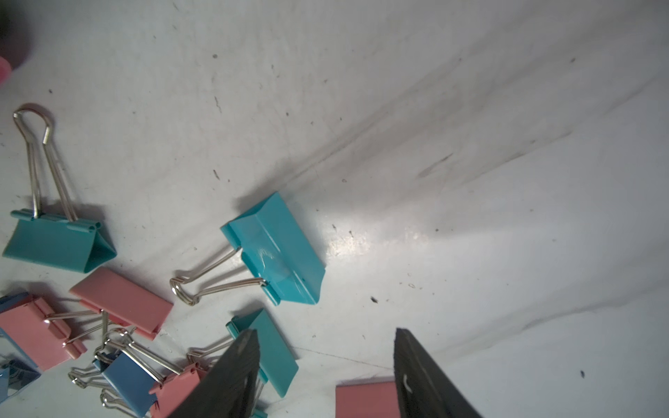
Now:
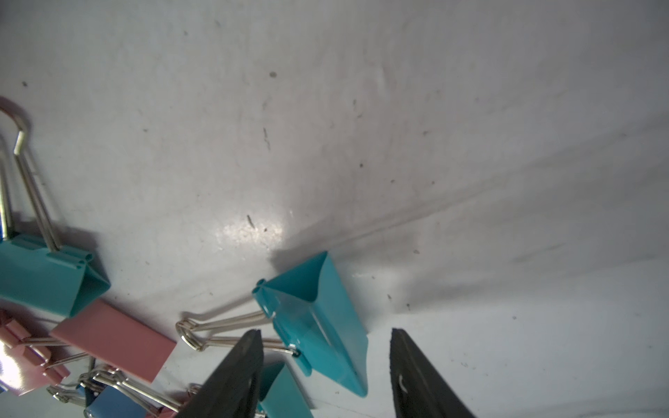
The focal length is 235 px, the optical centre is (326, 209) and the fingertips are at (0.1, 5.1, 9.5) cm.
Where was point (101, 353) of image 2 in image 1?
[109, 307]
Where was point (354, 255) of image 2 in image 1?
[298, 192]
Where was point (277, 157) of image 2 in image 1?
[227, 117]
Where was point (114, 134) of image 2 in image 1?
[112, 119]
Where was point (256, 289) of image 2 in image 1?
[224, 228]
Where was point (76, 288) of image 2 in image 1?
[89, 249]
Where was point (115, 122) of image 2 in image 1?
[112, 110]
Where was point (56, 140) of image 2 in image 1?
[72, 131]
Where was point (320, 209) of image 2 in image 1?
[265, 156]
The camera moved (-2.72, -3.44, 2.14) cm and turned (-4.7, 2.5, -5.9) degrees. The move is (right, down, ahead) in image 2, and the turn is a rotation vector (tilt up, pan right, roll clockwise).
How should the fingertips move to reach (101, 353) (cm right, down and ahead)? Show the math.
Same point in image 1: (109, 307)
Lens distortion: small
Without the rotation = (109, 307) rotated by (4.7, -2.5, 5.9) degrees = (87, 265)
Shift in y = 265 − 353 = -88 px
Pixels from centre = 265 − 209 = 56 px
Depth = (focal length × move down − pixels from centre × move ahead) ÷ shift = (235 × (-3.44) − 56 × 2.14) ÷ (-88) = (-808.4 − 119.84) ÷ (-88) = -928.24 ÷ (-88) = 10.5 cm
Right of the camera ≈ -10.1 cm
Down from the camera ≈ 6.0 cm
From the fingertips = (right, down, depth) − fingertips = (-10.1, 6.0, 10.5) − (0.1, 5.1, 9.5) = (-10.2, 0.9, 1.0) cm
If I closed now, would that point be between the fingertips? no
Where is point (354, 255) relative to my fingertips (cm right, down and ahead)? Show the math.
Same point in image 1: (298, 192)
Lens distortion: small
Without the rotation = (298, 192) rotated by (4.7, -2.5, 5.9) degrees = (290, 169)
Shift in y = 169 − 255 = -86 px
Pixels from centre = 169 − 209 = -40 px
Depth = (focal length × move down − pixels from centre × move ahead) ÷ shift = (235 × (-3.44) − (-40) × 2.14) ÷ (-86) = (-808.4 − (-85.6)) ÷ (-86) = -722.8 ÷ (-86) = 8.4 cm
Right of the camera = (x − centre x) × depth ÷ focal length = (354 − 326) × 8.4 ÷ 235 = 1.0 cm
Down from the camera = (y − centre y) × depth ÷ focal length = (255 − 209) × 8.4 ÷ 235 = 1.6 cm
From the fingertips = (right, down, depth) − fingertips = (1.0, 1.6, 8.4) − (0.1, 5.1, 9.5) = (0.9, -3.5, -1.1) cm
If I closed now, would that point be between the fingertips? no
